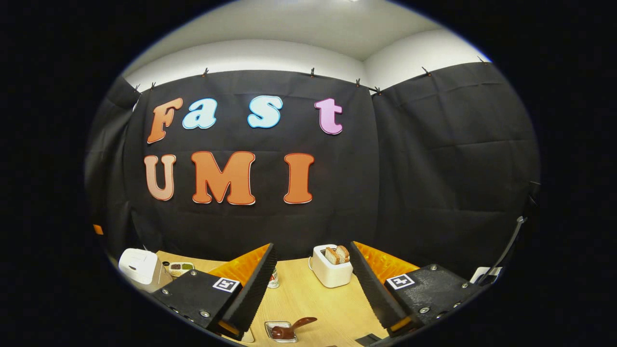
the surface at [401, 145] further from lens than the surface at [184, 192]
(yes/no)
Answer: yes
How far does the camera sit from the surface at [350, 210]? Report lengths in cm.
Answer: Close to 94.2 cm.
How far is the surface at [218, 126] located from the surface at [250, 209]? Report lengths in cm.
Answer: Straight line: 55.0 cm.
Checking: how far is the surface at [388, 72] from my camera right now? Report lengths in cm.
Answer: 109.2 cm.
